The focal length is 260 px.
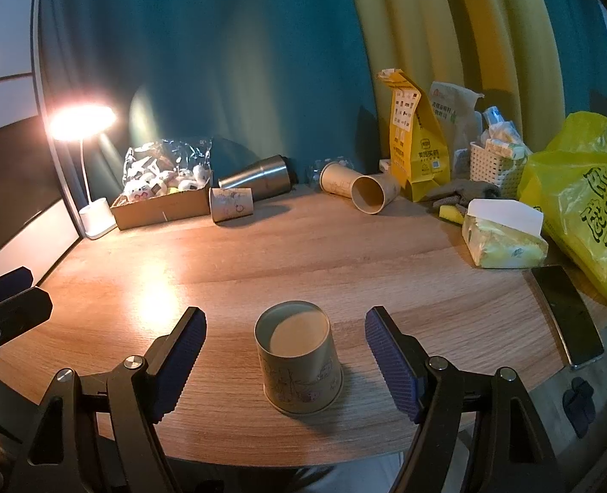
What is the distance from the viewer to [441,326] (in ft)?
0.810

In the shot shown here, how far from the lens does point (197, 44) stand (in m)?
0.434

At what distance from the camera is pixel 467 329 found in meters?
0.235

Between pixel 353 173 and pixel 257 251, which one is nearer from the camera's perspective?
pixel 257 251

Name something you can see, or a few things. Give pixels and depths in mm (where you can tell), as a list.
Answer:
- tissue pack (502,241): 275 mm
- yellow bag (583,203)
- phone (566,314)
- lit lamp (82,120): 407 mm
- patterned paper cup (299,364): 160 mm
- steel tumbler (257,177): 550 mm

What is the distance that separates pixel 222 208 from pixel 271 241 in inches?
5.26

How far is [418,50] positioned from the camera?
45.5 cm

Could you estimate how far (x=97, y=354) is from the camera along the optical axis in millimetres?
240

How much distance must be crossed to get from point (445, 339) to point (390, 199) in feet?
0.948

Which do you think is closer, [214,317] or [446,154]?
[214,317]

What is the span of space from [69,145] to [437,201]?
2.866ft

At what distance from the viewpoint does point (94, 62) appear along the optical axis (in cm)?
37.5

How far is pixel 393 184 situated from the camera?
0.466 m

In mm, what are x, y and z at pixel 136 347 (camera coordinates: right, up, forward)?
(-202, -126, 257)

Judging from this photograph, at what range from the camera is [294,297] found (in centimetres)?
31.8

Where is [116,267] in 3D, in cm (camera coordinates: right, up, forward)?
(-35.2, -4.3, 40.5)

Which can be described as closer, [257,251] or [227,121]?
[257,251]

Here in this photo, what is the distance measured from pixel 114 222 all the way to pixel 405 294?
0.682 meters
